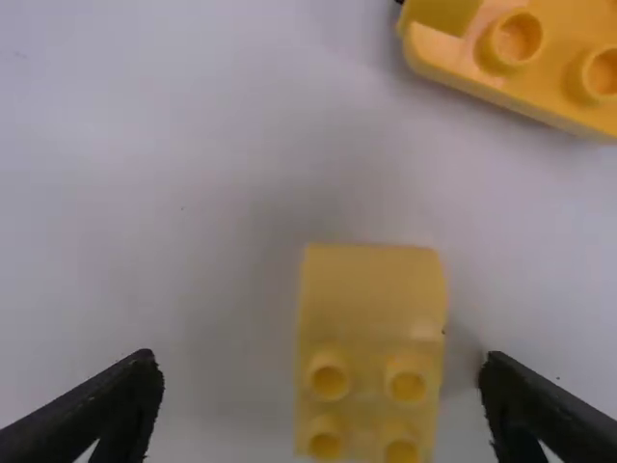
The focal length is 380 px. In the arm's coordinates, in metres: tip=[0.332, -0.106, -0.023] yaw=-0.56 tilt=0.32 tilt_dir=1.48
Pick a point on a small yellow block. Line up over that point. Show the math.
Small yellow block: pixel (371, 300)
Going straight down, the gripper lands at: (318, 371)
Error right in the image ≈ 0.013 m
Error up in the image ≈ 0.023 m
Image right, in the arm's axes = (cos(yaw), sin(yaw)) = (cos(-0.56), sin(-0.56)) = (0.847, -0.531)
Image up, in the arm's axes = (-sin(yaw), cos(yaw)) = (0.531, 0.847)
Move = error right · image right + error up · image up = 0.013 · (0.847, -0.531) + 0.023 · (0.531, 0.847) = (0.023, 0.013) m
New position = tip + move = (0.332, -0.106) + (0.023, 0.013) = (0.355, -0.093) m
Length of the move = √(0.023² + 0.013²) = 0.026 m
Lined up to begin with (within 0.02 m)? 0.026 ≥ 0.02, so no
